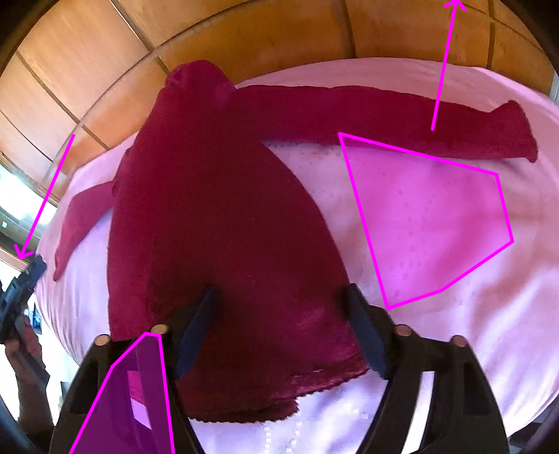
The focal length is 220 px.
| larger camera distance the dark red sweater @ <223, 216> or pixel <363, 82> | Pixel <363, 82>. |
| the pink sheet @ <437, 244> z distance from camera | 125mm. |
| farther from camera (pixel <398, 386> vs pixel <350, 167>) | Pixel <350, 167>. |
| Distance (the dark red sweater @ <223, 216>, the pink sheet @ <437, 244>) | 153mm. |
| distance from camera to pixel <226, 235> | 130mm. |
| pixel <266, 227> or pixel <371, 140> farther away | Pixel <371, 140>. |
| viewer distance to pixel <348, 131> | 177mm. |
